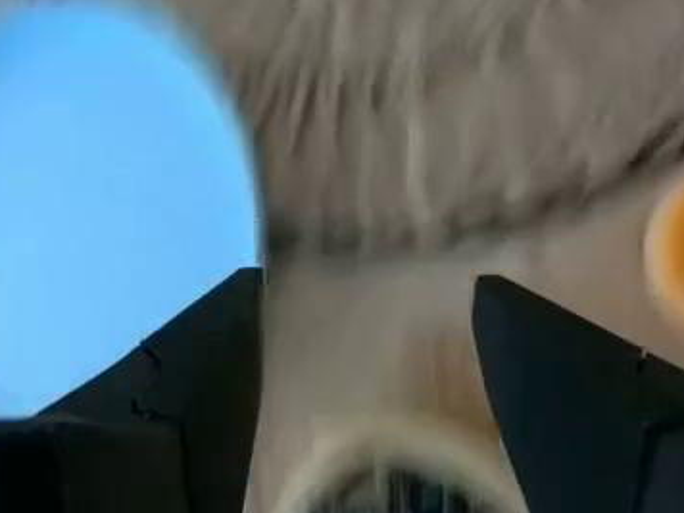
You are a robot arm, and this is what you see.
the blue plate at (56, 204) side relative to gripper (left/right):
left
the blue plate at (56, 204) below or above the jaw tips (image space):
above
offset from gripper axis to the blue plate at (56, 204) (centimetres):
11.3 left / 3.2 down
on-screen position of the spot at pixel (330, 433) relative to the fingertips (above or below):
below
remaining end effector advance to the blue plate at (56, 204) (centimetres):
12.7
